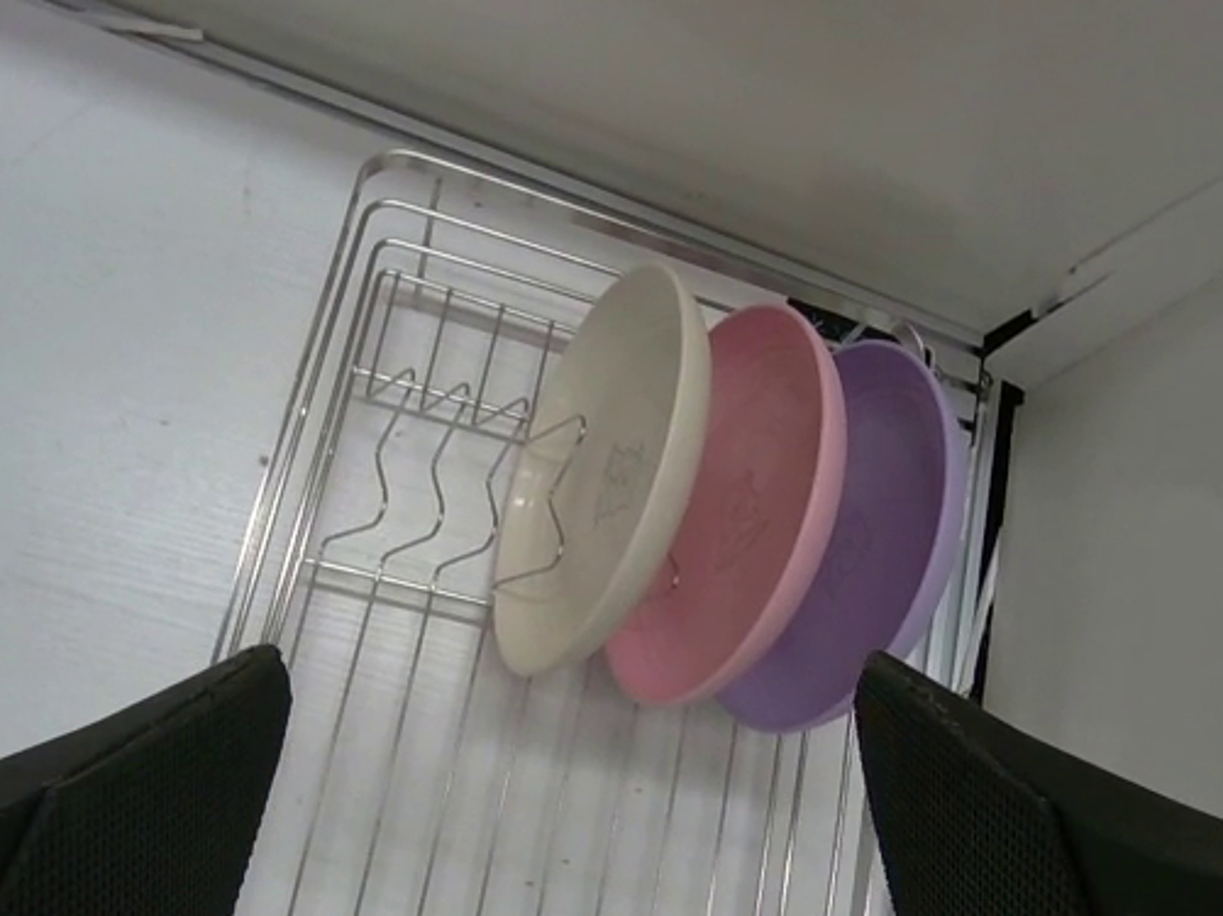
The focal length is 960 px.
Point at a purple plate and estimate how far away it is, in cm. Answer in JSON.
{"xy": [870, 602], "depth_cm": 41.7}
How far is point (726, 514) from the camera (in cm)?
47.1
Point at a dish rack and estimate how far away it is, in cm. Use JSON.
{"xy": [550, 890], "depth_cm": 51.0}
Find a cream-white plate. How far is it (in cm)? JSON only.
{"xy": [611, 455], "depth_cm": 46.9}
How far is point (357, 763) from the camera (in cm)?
49.7
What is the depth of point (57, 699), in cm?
46.6
